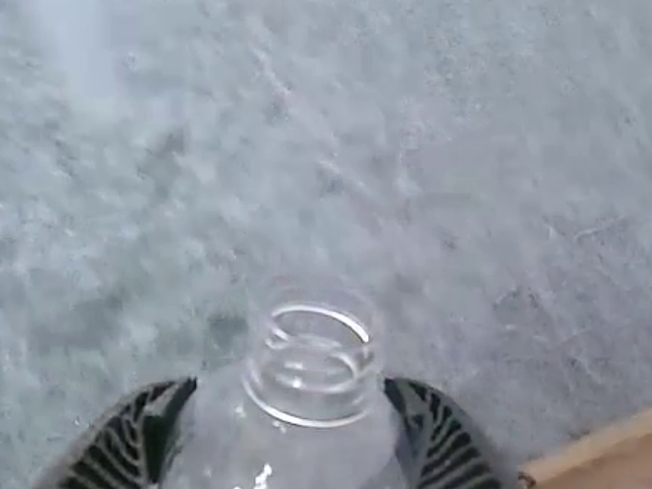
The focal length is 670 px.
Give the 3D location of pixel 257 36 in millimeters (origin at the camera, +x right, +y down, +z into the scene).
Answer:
(-34, -104, 345)

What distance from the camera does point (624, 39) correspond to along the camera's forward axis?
0.408 metres

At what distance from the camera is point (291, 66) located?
0.341 meters

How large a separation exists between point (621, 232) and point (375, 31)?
0.536 feet

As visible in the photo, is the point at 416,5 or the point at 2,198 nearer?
the point at 2,198

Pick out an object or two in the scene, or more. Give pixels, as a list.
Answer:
- clear bottle (305, 422)
- box (602, 488)

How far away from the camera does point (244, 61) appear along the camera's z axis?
0.336m

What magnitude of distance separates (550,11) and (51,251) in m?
0.307

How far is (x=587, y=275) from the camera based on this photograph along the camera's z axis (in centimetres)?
32.2

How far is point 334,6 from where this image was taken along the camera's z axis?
0.366 m

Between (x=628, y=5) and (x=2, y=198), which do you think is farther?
(x=628, y=5)

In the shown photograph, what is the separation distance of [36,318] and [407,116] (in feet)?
0.650

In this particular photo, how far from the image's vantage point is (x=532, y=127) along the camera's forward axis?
35.8 cm

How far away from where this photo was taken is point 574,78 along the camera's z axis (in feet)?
1.250

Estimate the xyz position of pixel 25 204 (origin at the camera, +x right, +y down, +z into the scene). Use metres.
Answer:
(-0.124, -0.016, 0.277)

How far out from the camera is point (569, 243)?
1.077ft

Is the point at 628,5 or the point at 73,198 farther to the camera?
the point at 628,5

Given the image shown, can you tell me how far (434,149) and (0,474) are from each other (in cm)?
23.6
